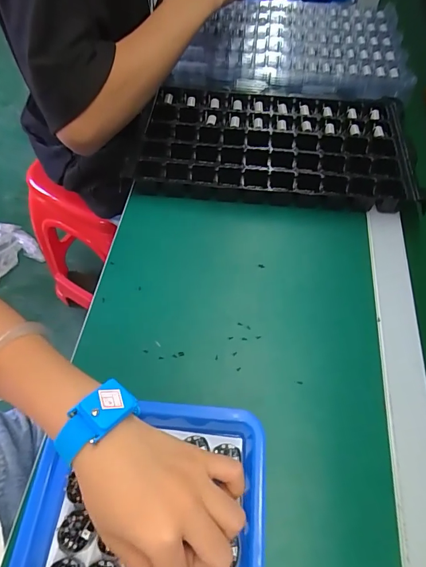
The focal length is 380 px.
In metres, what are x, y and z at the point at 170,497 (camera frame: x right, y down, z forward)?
(-0.026, 0.130, 0.237)

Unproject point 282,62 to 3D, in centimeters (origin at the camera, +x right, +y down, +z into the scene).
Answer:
(10.4, -32.8, 55.8)

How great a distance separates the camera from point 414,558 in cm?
29.5

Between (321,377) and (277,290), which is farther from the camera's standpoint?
(277,290)

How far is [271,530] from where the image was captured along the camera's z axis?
12.47 inches

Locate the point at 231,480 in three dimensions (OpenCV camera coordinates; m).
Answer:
(0.013, 0.135, 0.267)

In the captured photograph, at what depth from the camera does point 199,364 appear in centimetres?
37.3

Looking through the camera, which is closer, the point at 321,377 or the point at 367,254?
the point at 321,377

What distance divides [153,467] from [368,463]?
19.3 centimetres

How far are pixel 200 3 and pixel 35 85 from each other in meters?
0.195

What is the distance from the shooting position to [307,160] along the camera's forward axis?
48.1 centimetres

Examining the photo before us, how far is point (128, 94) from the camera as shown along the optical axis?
414 millimetres

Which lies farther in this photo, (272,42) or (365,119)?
(272,42)

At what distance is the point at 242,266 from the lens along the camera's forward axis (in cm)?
43.0

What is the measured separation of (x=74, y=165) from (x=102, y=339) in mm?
392

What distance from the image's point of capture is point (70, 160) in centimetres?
65.7

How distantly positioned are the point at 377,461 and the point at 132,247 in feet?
1.060

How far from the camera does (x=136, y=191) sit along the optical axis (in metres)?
0.476

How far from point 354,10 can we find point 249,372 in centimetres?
64.1

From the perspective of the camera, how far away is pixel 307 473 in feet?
1.099

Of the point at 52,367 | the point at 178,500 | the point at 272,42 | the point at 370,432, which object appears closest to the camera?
the point at 178,500

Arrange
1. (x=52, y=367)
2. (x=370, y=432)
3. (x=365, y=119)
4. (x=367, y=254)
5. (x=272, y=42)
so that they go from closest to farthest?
(x=52, y=367), (x=370, y=432), (x=367, y=254), (x=365, y=119), (x=272, y=42)

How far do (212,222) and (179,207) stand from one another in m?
0.050
